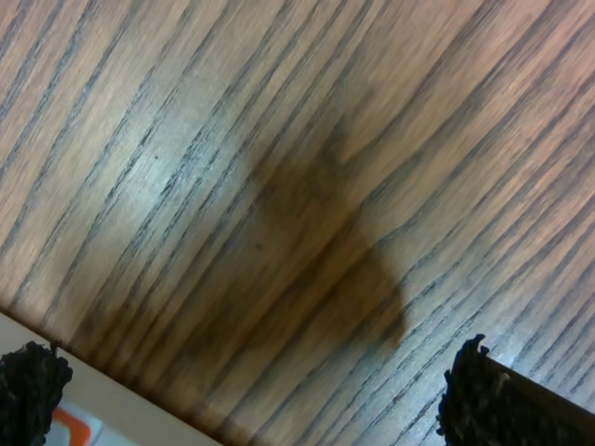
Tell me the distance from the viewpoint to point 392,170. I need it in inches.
4 in
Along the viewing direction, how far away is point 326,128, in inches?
4 in
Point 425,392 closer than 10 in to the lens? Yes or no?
Yes
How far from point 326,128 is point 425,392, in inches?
3 in
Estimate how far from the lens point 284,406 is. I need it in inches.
5 in
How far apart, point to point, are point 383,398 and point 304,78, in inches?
4 in
